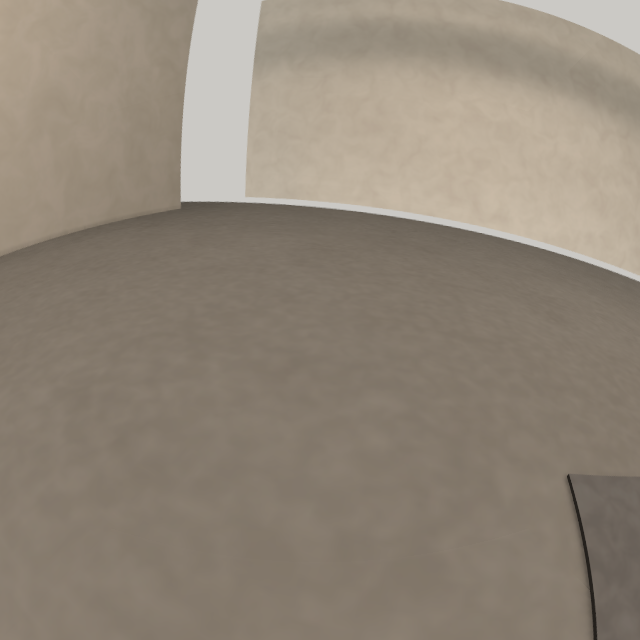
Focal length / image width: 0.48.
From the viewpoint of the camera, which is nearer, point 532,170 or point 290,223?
point 290,223

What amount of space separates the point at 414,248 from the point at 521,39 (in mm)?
4986

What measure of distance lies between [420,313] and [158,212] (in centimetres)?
336.6

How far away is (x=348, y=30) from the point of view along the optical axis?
11.777ft

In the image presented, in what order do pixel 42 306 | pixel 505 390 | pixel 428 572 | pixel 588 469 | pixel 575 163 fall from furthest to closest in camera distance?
pixel 575 163
pixel 42 306
pixel 505 390
pixel 588 469
pixel 428 572

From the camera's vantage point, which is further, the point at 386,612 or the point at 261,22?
the point at 261,22

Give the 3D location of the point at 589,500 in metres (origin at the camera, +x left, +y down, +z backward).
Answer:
(-0.412, 0.276, -0.283)

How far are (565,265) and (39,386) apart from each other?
350.7 centimetres

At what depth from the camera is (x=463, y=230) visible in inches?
129.34

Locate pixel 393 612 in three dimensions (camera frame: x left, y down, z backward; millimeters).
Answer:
(-74, 296, -206)

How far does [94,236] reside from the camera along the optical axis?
186.3 cm

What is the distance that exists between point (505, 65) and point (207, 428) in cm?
586.8

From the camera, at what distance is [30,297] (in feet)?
2.662

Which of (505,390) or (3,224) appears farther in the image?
(3,224)

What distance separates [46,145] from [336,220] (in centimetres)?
276.6

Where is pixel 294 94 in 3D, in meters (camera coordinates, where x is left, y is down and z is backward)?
(0.446, -3.944, -4.383)

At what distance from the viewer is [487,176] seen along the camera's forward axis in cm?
399.4

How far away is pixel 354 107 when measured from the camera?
421.1 cm

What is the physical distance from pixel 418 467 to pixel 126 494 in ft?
1.322

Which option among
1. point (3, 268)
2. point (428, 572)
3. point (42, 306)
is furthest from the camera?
point (3, 268)

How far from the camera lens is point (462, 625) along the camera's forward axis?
7.06 inches

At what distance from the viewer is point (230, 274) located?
43.61 inches

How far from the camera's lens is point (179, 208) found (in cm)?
344.4
